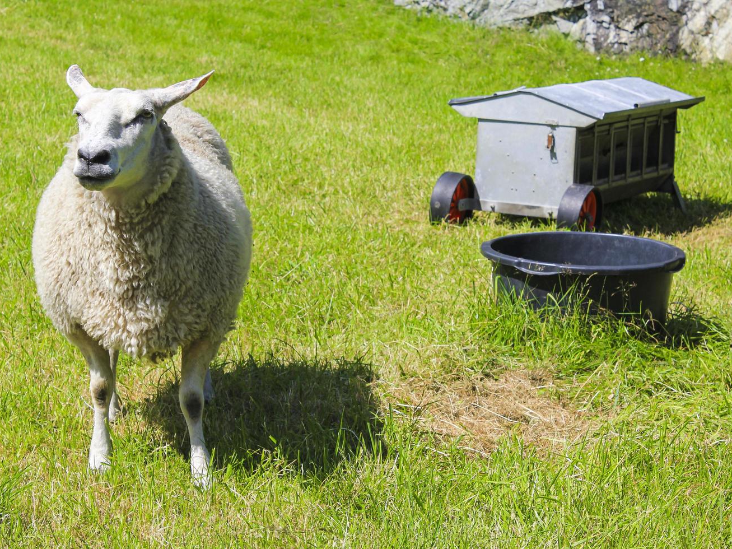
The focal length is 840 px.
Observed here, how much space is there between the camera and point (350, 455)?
3.16 metres

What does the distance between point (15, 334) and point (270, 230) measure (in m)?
2.03

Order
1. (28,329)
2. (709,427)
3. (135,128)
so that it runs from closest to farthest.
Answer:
(135,128) < (709,427) < (28,329)

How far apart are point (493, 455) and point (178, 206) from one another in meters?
1.45

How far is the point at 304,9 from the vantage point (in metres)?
16.3

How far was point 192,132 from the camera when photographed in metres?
3.87

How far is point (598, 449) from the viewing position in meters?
3.00

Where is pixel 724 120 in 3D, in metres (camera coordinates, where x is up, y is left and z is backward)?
(1.71, -3.99, -9.44)

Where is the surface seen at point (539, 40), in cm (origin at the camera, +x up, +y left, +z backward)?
(406, -300, -1467)

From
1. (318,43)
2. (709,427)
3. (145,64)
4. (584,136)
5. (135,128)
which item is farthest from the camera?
(318,43)

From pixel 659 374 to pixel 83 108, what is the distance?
2.55 metres

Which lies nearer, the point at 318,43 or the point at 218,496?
the point at 218,496

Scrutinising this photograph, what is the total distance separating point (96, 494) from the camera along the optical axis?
287 cm

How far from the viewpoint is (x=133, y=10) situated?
1488 centimetres

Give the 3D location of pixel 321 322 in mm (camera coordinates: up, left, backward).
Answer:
(-248, 227, -4317)

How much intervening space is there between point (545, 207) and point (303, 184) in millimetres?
1990

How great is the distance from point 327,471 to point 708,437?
55.7 inches

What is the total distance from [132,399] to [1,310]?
1.08m

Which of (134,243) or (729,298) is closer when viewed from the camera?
(134,243)

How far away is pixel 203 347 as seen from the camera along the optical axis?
313cm

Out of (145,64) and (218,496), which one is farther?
(145,64)

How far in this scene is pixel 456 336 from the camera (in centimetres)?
388

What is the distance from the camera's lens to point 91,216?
2.93 metres
